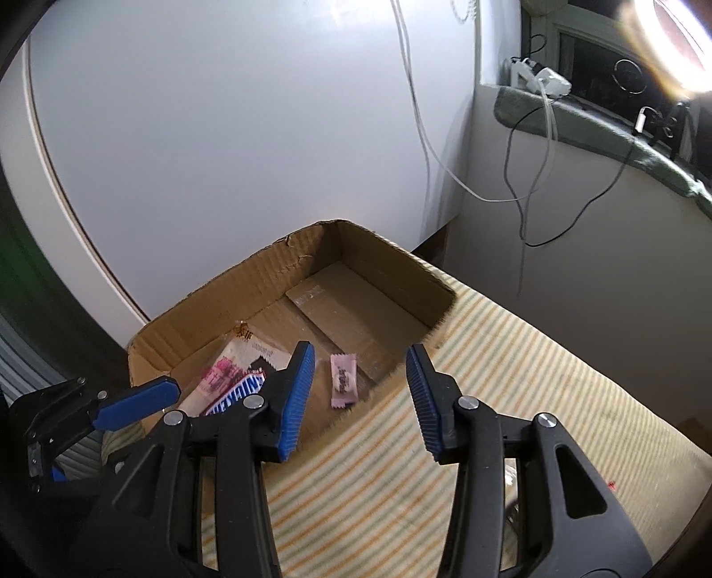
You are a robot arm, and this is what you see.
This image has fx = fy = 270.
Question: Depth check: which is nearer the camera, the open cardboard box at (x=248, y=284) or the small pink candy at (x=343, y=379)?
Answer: the small pink candy

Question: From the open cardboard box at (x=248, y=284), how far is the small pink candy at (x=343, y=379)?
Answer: 13.2 cm

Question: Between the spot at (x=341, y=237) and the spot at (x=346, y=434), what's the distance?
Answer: 20.3 cm

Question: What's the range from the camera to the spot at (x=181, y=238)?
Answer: 20.7 cm

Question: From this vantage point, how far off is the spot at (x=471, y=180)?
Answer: 54.0 cm

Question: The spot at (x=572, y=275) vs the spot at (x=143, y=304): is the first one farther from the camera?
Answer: yes

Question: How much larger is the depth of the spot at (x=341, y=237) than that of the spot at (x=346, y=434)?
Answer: 11.0 cm

